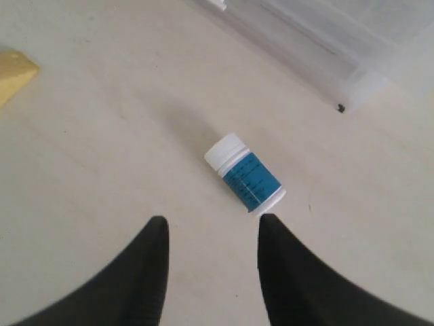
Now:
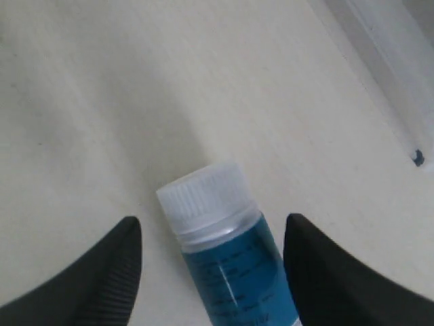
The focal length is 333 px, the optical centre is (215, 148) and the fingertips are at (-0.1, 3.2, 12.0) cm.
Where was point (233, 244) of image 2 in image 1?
[239, 163]
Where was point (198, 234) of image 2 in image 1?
[224, 165]
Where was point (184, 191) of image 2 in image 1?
[213, 149]
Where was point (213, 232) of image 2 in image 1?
[230, 162]
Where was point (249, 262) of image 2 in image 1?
[248, 169]
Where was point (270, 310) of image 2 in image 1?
[264, 185]
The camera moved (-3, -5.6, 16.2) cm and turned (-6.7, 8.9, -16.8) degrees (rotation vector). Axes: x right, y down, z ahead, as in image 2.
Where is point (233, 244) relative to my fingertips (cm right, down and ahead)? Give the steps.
In image 1: (239, 163)
Lens distortion: small
With the camera's turn undone = (239, 163) rotated by (6.7, -8.9, 16.8) degrees = (188, 123)
Disparity in y = 123 - 244 = -121 px
Pixels from centre = 123 - 148 = -25 px
Depth = (focal length × move down - pixels from centre × move ahead) / disparity = (333 × (-5.6) - (-25) × 16.2) / (-121) = (-1864.8 - (-405)) / (-121) = -1459.8 / (-121) = 12.1 cm
Right of the camera = (x - centre x) × depth / focal length = (233 - 215) × 12.1 / 333 = 0.7 cm
Down from the camera = (y - centre y) × depth / focal length = (244 - 148) × 12.1 / 333 = 3.5 cm
From the fingertips = (right, down, depth) - fingertips = (0.7, 3.5, 12.1) - (-0.1, 3.2, 12.0) = (0.8, 0.3, 0.1) cm
Between the fingers? yes
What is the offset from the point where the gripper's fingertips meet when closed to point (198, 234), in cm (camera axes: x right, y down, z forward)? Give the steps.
In image 1: (224, 165)
Lens distortion: small
With the camera's turn undone = (224, 165) rotated by (6.7, -8.9, 16.8) degrees = (173, 121)
Disparity in y = 121 - 234 = -113 px
Pixels from centre = 121 - 148 = -27 px
Depth = (focal length × move down - pixels from centre × move ahead) / disparity = (333 × (-5.6) - (-27) × 16.2) / (-113) = (-1864.8 - (-437.4)) / (-113) = -1427.4 / (-113) = 12.6 cm
Right of the camera = (x - centre x) × depth / focal length = (198 - 215) × 12.6 / 333 = -0.6 cm
Down from the camera = (y - centre y) × depth / focal length = (234 - 148) × 12.6 / 333 = 3.3 cm
From the fingertips = (right, down, depth) - fingertips = (-0.6, 3.3, 12.6) - (-0.1, 3.2, 12.0) = (-0.5, 0.1, 0.6) cm
Between the fingers? maybe
